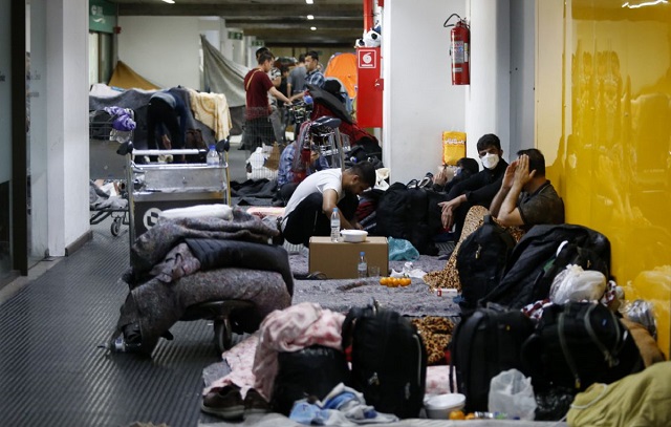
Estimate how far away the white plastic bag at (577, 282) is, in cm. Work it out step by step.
Opposite edges: (551, 285), (606, 281)
Physical span ≈ 28.6 cm
Span in the image = √((606 − 551)² + (285 − 281)²) = 55 px
Focal length ≈ 1210 px
Depth = focal length × physical span ÷ span in the image = 1210 × 28.6 ÷ 55 = 629.2 cm
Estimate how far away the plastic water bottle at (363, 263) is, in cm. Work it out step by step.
Opposite edges: (361, 251), (362, 278)
Physical span ≈ 19.5 cm
Span in the image = √((362 − 361)² + (278 − 251)²) = 27 px
Depth = focal length × physical span ÷ span in the image = 1210 × 19.5 ÷ 27 = 873.9 cm
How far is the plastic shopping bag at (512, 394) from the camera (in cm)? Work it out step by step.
Opposite edges: (512, 368), (512, 419)
Physical span ≈ 21.8 cm
Span in the image = 419 − 368 = 51 px
Depth = focal length × physical span ÷ span in the image = 1210 × 21.8 ÷ 51 = 517.2 cm
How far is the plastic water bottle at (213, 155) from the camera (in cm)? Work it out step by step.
Opposite edges: (212, 144), (212, 165)
Physical span ≈ 16.5 cm
Span in the image = 165 − 144 = 21 px
Depth = focal length × physical span ÷ span in the image = 1210 × 16.5 ÷ 21 = 950.7 cm
